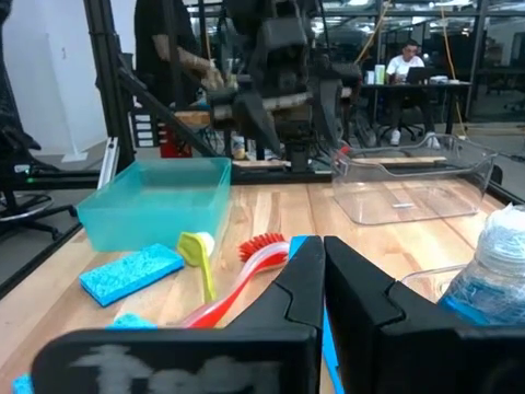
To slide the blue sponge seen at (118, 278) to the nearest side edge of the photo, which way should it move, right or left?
left
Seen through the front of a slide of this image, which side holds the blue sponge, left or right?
left
